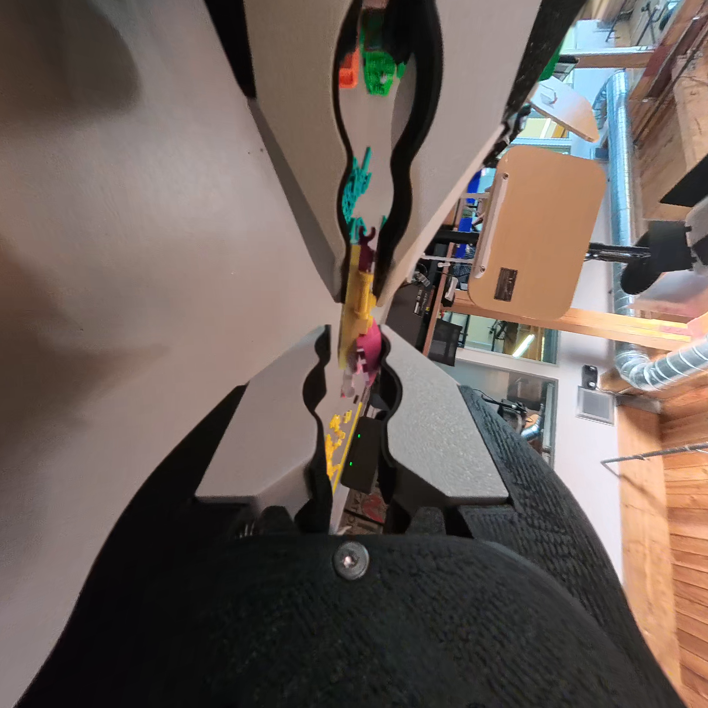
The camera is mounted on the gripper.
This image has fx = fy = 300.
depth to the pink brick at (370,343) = 115 millimeters
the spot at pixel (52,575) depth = 101 millimeters
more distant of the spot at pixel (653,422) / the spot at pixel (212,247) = the spot at pixel (653,422)
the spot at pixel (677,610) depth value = 2744 millimeters
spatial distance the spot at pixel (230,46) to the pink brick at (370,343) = 86 millimeters
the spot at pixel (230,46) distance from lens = 64 millimeters
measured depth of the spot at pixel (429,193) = 85 millimeters
